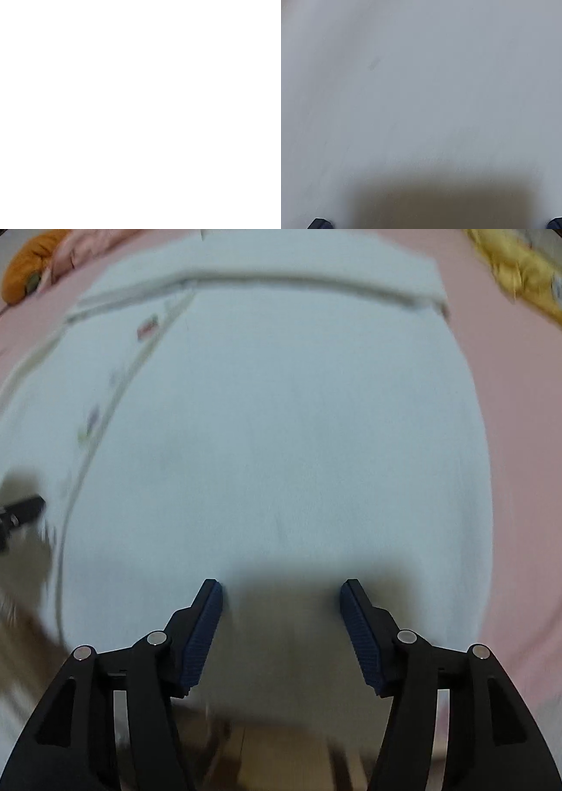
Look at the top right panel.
[request] At what distance from the camera does the white cardigan at column 423, row 65 appear?
(A) 2.3 cm
(B) 11.3 cm
(C) 3.9 cm
(D) 6.6 cm
[reply] (B)
[request] Distance of the spot at column 372, row 16 from camera < 20 cm?
(A) No
(B) Yes
[reply] (B)
[request] Give me the depth of the spot at column 328, row 184.
(A) 103.1 cm
(B) 47.4 cm
(C) 10.0 cm
(D) 21.8 cm
[reply] (C)
[request] Quick one: depth of the spot at column 285, row 1?
(A) 13.8 cm
(B) 44.1 cm
(C) 78.8 cm
(D) 24.7 cm
[reply] (A)
[request] How far away from the viewer does the spot at column 443, row 44 sit?
(A) 22.5 cm
(B) 11.5 cm
[reply] (B)
[request] I'd like the distance from the camera to the spot at column 400, row 23.
(A) 6.8 cm
(B) 12.2 cm
(C) 39.4 cm
(D) 21.9 cm
[reply] (B)
[request] Estimate depth: the spot at column 442, row 117.
(A) 10.4 cm
(B) 4.8 cm
[reply] (A)
